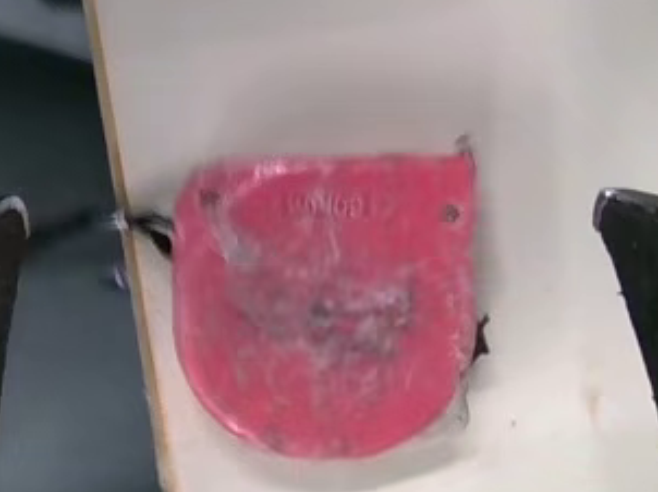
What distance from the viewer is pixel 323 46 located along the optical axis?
174 millimetres

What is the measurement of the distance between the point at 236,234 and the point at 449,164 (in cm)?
4.3

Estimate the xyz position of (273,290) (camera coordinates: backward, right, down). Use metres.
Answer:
(-0.162, -0.011, 0.008)

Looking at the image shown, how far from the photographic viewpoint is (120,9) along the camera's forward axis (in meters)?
0.170

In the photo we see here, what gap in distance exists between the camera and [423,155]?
0.177 meters

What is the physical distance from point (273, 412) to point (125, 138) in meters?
0.063

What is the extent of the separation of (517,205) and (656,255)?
8.5 centimetres

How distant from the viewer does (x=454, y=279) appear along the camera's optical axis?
164 mm

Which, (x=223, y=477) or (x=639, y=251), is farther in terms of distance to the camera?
(x=223, y=477)

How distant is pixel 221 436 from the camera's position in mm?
177

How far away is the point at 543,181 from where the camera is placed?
179mm

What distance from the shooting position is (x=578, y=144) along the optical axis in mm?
179

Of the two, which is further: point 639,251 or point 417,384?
point 417,384

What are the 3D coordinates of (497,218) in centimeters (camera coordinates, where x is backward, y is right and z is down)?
(-17.9, 3.4, -0.6)

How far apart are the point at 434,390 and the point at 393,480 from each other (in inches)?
1.03

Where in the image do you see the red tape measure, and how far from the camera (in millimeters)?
(323, 303), 162 millimeters

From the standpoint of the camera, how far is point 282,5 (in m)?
0.173
